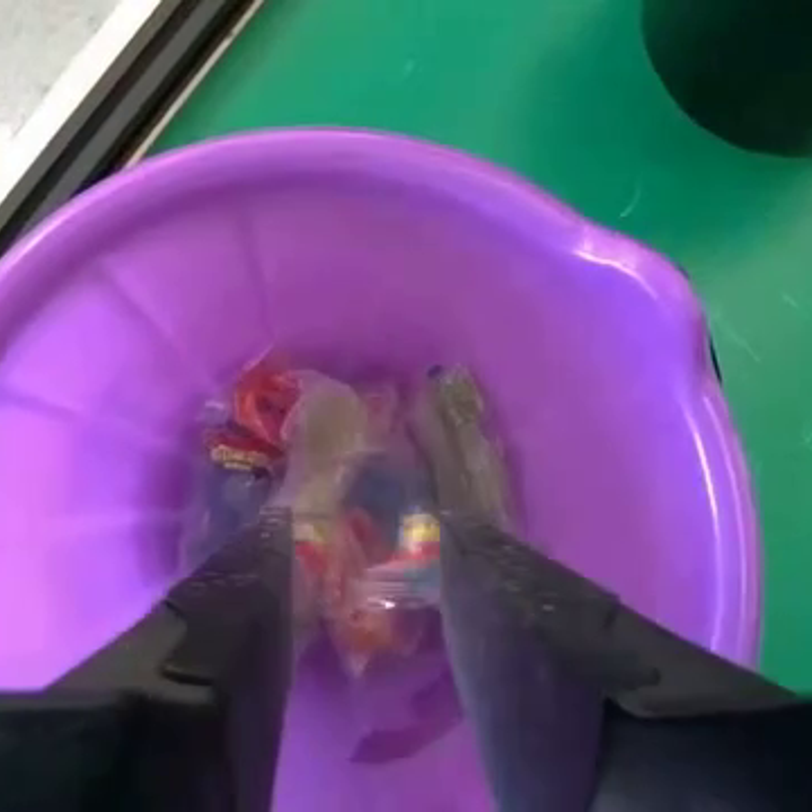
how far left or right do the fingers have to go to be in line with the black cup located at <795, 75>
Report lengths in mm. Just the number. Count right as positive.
145
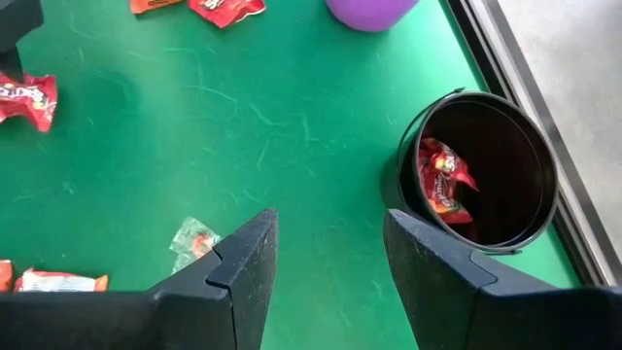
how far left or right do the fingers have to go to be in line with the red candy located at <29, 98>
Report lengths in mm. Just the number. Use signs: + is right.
-285
